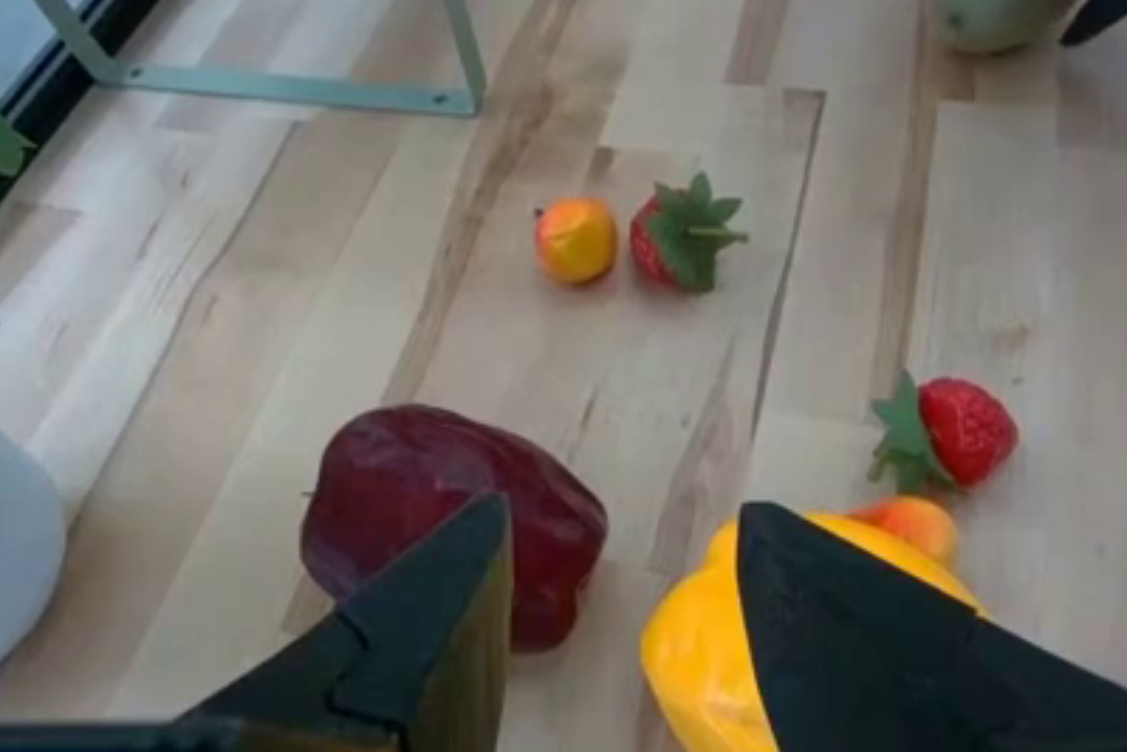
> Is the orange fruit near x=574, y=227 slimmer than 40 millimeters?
Yes.
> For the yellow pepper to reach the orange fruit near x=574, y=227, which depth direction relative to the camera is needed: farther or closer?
Farther.
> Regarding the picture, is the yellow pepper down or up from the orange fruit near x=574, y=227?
Down.
